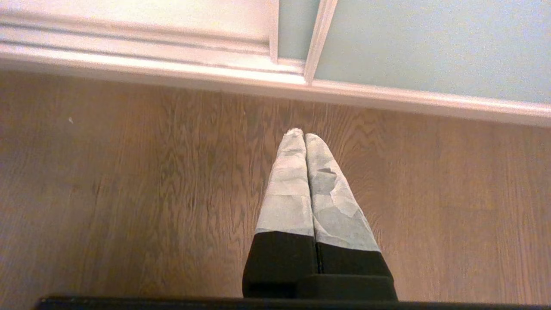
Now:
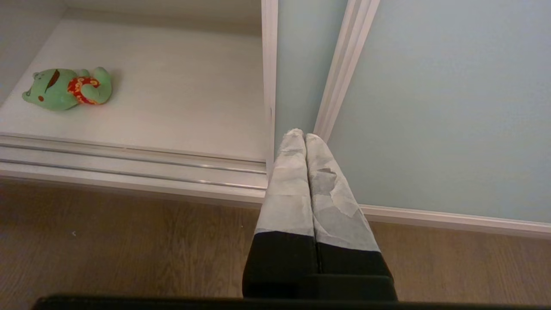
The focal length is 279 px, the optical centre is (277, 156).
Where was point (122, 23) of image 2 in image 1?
out of view
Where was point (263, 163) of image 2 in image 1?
[267, 44]
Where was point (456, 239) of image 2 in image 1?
[466, 128]
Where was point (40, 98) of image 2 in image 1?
out of view
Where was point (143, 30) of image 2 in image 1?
out of view
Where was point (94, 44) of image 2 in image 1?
out of view
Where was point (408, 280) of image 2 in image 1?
[412, 166]
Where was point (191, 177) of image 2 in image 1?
[187, 57]
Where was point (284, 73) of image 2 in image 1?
out of view
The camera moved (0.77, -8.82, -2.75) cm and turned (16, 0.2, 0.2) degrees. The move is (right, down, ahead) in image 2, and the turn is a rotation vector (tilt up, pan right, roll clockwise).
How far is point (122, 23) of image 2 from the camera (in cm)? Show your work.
Match in image 1: out of view, so can't triangulate
Estimated depth ≈ 85.8 cm
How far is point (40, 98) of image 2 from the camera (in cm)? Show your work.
Match in image 1: out of view, so can't triangulate
Estimated depth ≈ 64.5 cm
